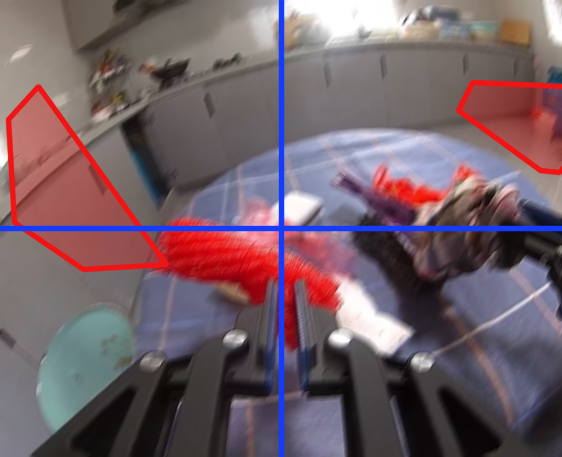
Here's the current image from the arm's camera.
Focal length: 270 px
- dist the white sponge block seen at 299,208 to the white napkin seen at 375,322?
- 18.3 centimeters
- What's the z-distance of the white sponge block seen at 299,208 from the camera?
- 33.7 centimeters
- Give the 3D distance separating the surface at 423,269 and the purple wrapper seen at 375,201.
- 12.4 centimeters
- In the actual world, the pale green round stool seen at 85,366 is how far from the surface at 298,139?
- 181.2 centimeters
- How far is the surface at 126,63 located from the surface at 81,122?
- 67.5 centimeters
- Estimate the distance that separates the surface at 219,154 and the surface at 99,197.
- 101.9 centimeters
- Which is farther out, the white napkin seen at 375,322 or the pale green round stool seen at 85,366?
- the pale green round stool
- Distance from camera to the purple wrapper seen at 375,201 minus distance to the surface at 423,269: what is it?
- 10.9 centimeters
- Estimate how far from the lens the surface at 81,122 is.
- 147.9 centimeters
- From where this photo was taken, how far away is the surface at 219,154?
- 183.4 centimeters
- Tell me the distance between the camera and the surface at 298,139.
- 184.0 centimeters
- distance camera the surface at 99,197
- 96.2 centimeters
